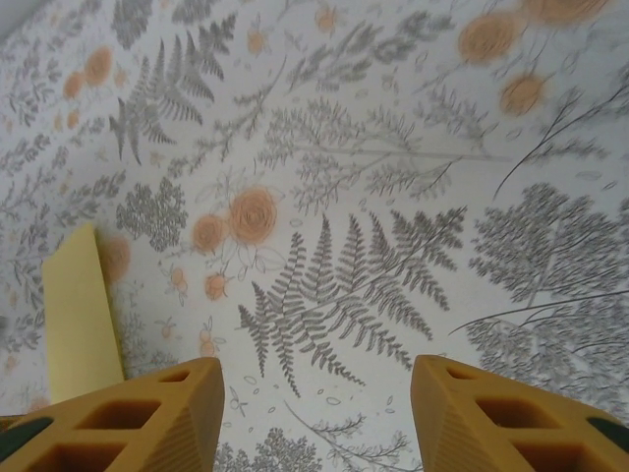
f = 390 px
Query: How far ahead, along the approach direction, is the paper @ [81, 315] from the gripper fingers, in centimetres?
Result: The paper @ [81, 315] is 20.4 centimetres ahead.
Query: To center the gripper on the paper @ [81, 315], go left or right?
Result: Hmm, left.
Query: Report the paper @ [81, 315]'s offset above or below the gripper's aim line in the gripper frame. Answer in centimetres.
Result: Shift 14.1 centimetres down.
